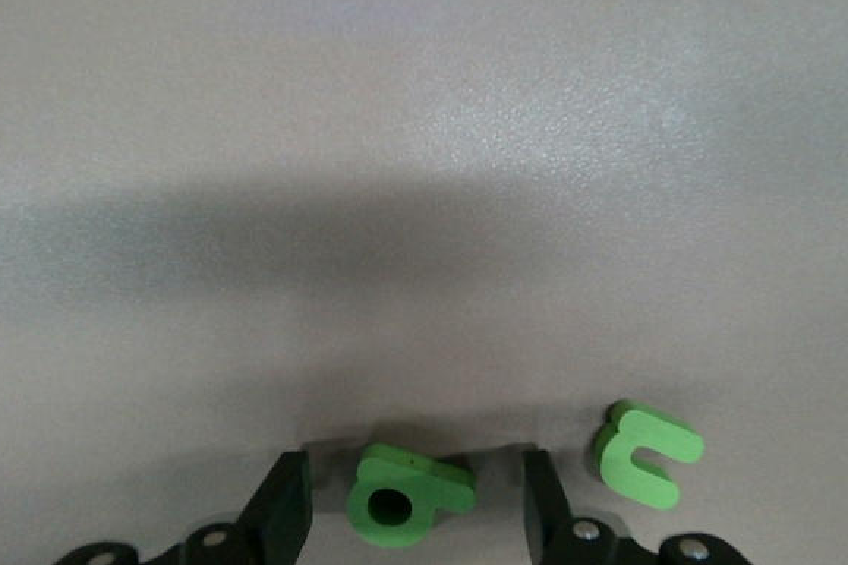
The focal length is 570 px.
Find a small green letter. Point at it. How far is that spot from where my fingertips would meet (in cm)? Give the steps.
Where the fingertips would meet: at (415, 473), depth ~ 16.4 cm
Small green letter: at (636, 426), depth ~ 14.7 cm
Ahead = object depth - fingertip depth = 14.7 - 16.4 = -1.7 cm
Right of the fingertips ~ 5.8 cm
Down from the fingertips ~ -1.8 cm
Distance = sqrt(ahead**2 + right**2 + down**2) = sqrt((-1.7)**2 + 5.8**2 + (-1.8)**2) = 6.3 cm
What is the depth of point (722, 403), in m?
0.153
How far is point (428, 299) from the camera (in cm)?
14.9
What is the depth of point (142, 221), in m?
0.146
